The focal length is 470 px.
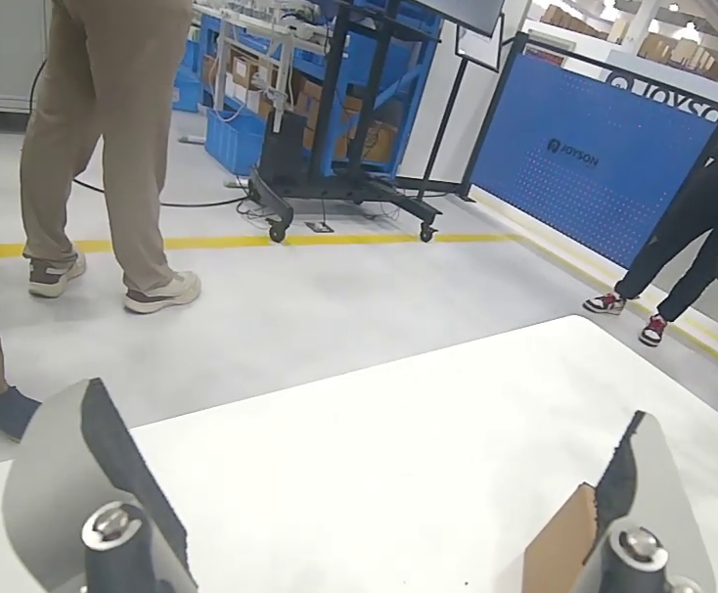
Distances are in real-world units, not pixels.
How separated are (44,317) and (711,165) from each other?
8.723 feet

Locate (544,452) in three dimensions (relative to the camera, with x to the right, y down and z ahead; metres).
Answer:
(0.187, 0.154, 0.444)

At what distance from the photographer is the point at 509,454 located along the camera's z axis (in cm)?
42.6

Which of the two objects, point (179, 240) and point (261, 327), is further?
point (179, 240)

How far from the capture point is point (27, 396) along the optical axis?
1.061 m

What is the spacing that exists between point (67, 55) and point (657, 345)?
2.642 metres

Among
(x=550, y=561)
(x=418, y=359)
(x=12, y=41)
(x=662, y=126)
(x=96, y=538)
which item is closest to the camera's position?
(x=96, y=538)

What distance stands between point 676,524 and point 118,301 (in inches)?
63.72

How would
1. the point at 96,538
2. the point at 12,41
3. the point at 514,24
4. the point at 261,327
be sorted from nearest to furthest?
the point at 96,538
the point at 261,327
the point at 12,41
the point at 514,24

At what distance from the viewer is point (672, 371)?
2156 millimetres

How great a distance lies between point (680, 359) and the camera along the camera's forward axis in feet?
7.574

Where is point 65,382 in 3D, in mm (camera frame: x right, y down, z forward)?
(-712, 203, 1131)

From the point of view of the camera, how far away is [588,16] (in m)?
4.549

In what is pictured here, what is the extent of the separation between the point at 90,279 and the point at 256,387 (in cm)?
69.4

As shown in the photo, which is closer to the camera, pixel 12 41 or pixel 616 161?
pixel 12 41

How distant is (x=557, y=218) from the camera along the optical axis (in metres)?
3.323

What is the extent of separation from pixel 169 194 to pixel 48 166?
1.083 meters

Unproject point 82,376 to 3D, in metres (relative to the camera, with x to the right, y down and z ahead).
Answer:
(-0.687, 0.194, 1.164)

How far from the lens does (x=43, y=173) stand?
1.290 meters

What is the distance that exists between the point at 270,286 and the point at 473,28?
5.600 feet

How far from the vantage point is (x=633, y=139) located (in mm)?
2908

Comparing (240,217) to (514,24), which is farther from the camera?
(514,24)

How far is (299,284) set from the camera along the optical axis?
1.915 metres
